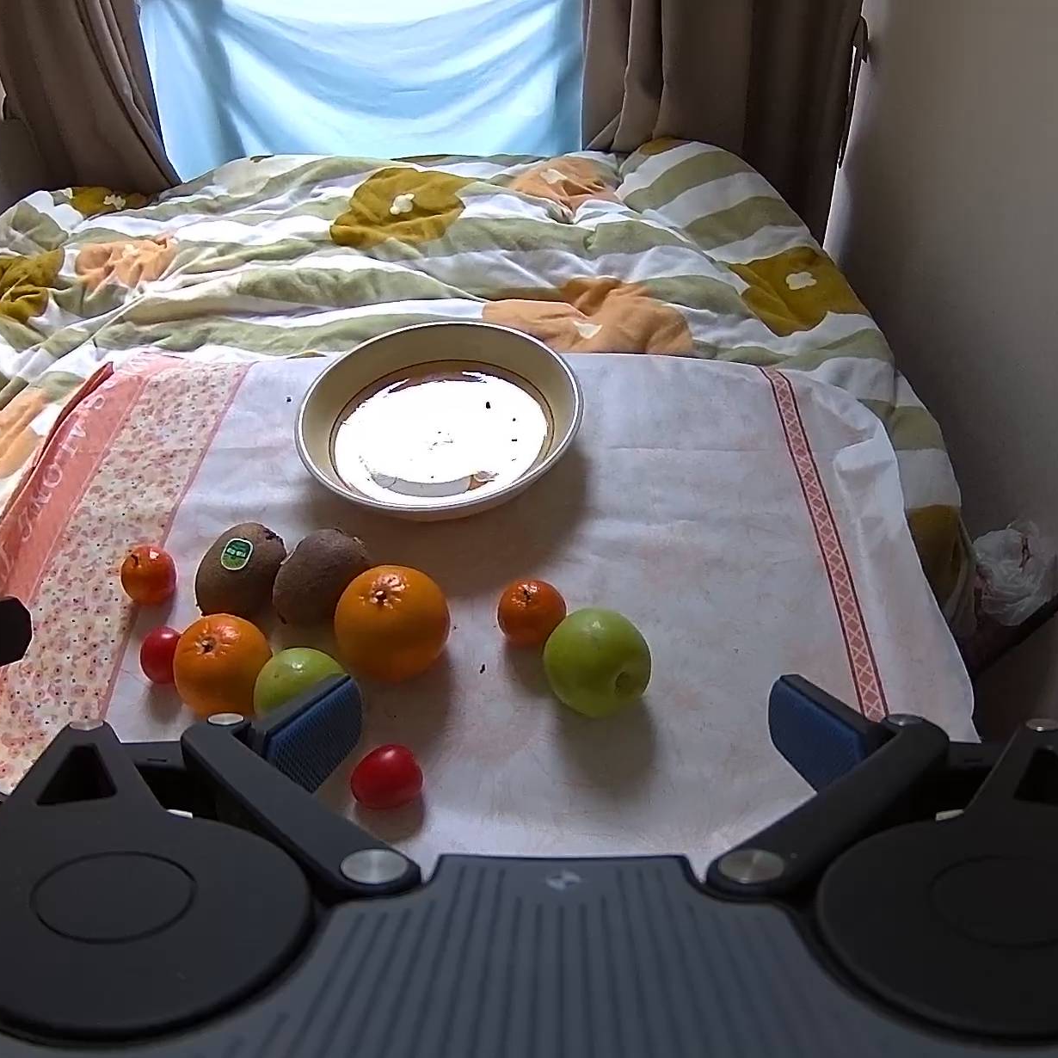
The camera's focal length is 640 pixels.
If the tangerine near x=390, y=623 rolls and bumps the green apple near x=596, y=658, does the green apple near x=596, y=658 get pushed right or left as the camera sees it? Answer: right
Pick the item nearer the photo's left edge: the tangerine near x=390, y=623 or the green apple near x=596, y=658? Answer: the tangerine
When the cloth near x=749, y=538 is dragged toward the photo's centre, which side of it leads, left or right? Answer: left
